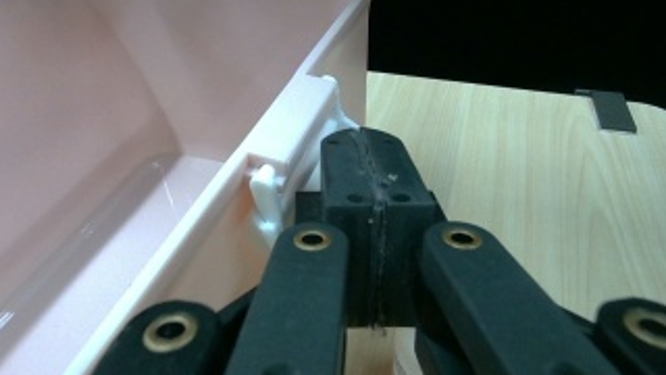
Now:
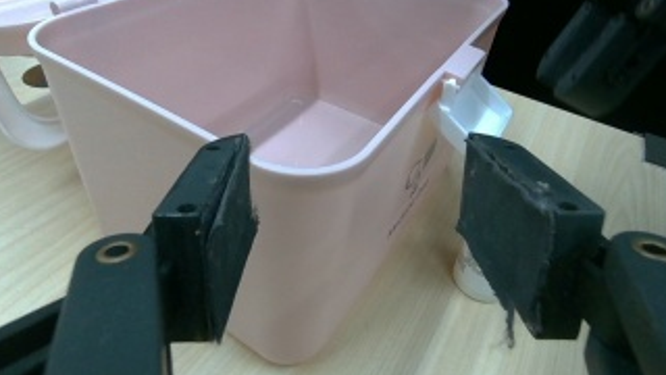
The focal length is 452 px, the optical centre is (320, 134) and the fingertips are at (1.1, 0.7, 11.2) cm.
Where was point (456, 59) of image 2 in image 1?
[271, 122]
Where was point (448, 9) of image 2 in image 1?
[302, 0]
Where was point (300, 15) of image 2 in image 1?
[116, 53]
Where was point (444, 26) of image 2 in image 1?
[302, 24]
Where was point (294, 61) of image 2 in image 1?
[135, 114]
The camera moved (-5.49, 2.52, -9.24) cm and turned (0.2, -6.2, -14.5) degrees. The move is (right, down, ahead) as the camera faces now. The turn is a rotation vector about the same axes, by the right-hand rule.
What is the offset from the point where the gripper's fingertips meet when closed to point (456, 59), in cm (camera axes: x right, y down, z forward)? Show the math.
Match in image 1: (271, 122)
Lens distortion: small
With the camera's turn undone = (271, 122) rotated by (-0.2, 6.2, 14.5) degrees = (324, 118)
Shift in x = 324 - 456 = -132 px
Pixels from centre = 324 - 320 = 4 px
Depth = (focal length * move right - pixels from centre * move ahead) / shift = (452 * (-5.49) - 4 * (-9.24)) / (-132) = (-2481.48 - (-36.96)) / (-132) = -2444.52 / (-132) = 18.5 cm
Right of the camera = (x - centre x) * depth / focal length = (456 - 320) * 18.5 / 452 = 5.6 cm
Down from the camera = (y - centre y) * depth / focal length = (59 - 134) * 18.5 / 452 = -3.1 cm
Offset = (right, down, depth) - fingertips = (5.6, -3.1, 18.5) - (1.1, 0.7, 11.2) = (4.5, -3.8, 7.3) cm
Between the fingers? no
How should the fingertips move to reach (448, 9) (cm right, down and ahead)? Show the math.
Match in image 1: (302, 0)
Lens distortion: small
With the camera's turn undone = (302, 0) rotated by (-0.2, 6.2, 14.5) degrees = (385, 7)
Shift in x = 385 - 448 = -63 px
Pixels from centre = 385 - 320 = 65 px
Depth = (focal length * move right - pixels from centre * move ahead) / shift = (452 * (-5.49) - 65 * (-9.24)) / (-63) = (-2481.48 - (-600.6)) / (-63) = -1880.88 / (-63) = 29.9 cm
Right of the camera = (x - centre x) * depth / focal length = (448 - 320) * 29.9 / 452 = 8.5 cm
Down from the camera = (y - centre y) * depth / focal length = (9 - 134) * 29.9 / 452 = -8.3 cm
Offset = (right, down, depth) - fingertips = (8.5, -8.3, 29.9) - (1.1, 0.7, 11.2) = (7.4, -9.0, 18.7) cm
Between the fingers? no
